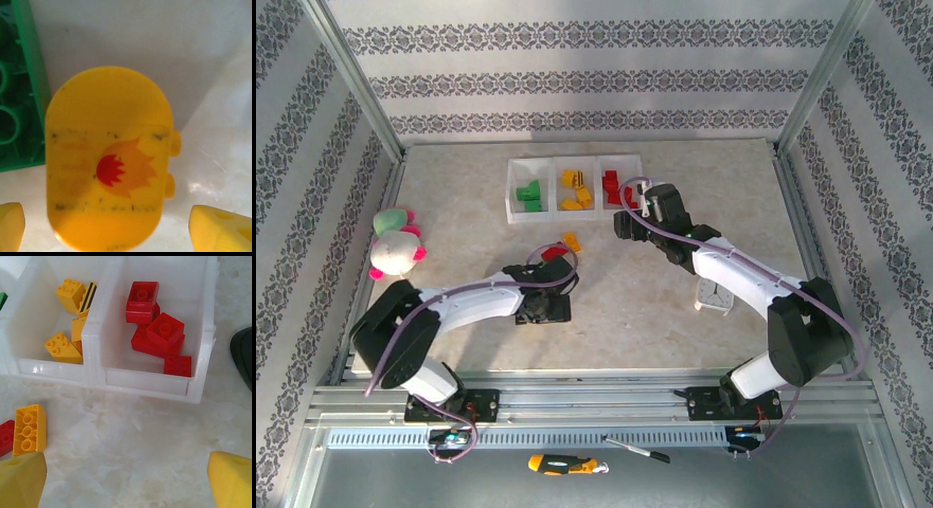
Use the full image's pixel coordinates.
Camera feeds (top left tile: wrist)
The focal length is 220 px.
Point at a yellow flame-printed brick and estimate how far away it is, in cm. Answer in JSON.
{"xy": [108, 156], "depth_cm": 6.6}
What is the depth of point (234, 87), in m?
0.095
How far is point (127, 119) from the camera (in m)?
0.064
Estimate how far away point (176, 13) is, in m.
0.087
